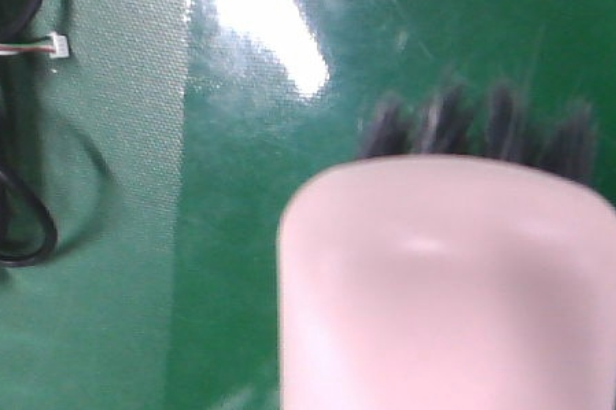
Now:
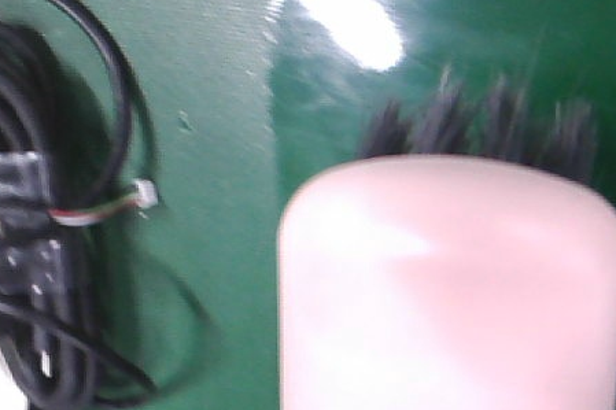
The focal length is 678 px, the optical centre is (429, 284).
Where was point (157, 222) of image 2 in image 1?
[66, 78]
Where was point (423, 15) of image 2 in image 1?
out of view
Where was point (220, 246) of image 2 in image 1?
[126, 102]
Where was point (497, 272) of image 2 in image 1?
moved
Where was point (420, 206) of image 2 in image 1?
moved
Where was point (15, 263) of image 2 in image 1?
out of view
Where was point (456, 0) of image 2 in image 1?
out of view
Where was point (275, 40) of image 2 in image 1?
out of view
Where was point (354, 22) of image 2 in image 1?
out of view
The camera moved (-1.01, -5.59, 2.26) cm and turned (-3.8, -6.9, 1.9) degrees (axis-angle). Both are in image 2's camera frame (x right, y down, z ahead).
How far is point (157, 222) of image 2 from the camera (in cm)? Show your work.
Match in image 1: (66, 78)
Lens distortion: small
Without the rotation = (66, 78) rotated by (3.8, 6.9, -1.9) degrees = (152, 51)
Parallax in y = 51 − 222 = -171 px
Pixels from centre = 51 − 284 = -233 px
Depth = (focal length × move down − pixels from centre × move ahead) ÷ parallax = (678 × (-5.59) − (-233) × 2.26) ÷ (-171) = (-3790.02 − (-526.58)) ÷ (-171) = -3263.44 ÷ (-171) = 19.1 cm
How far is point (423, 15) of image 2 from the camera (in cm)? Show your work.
Match in image 1: out of view, so can't triangulate
Depth ≈ 15.8 cm
